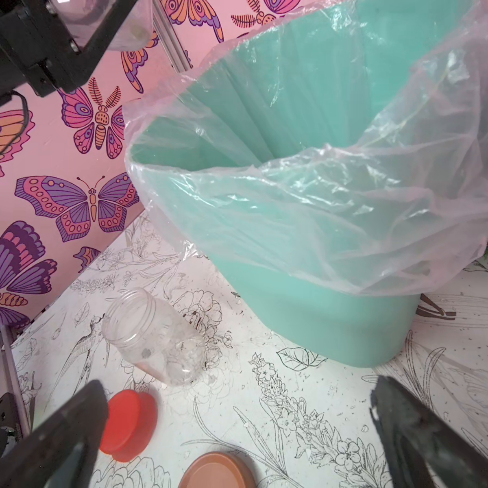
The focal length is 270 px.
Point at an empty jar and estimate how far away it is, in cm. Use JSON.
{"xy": [153, 336], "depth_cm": 29.6}
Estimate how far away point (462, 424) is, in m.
0.236
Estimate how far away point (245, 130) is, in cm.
30.2
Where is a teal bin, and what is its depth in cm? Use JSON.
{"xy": [320, 330], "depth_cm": 25.2}
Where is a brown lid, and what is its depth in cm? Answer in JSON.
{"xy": [216, 470], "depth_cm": 27.2}
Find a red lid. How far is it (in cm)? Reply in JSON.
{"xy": [131, 421], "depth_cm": 32.9}
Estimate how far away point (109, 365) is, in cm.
43.7
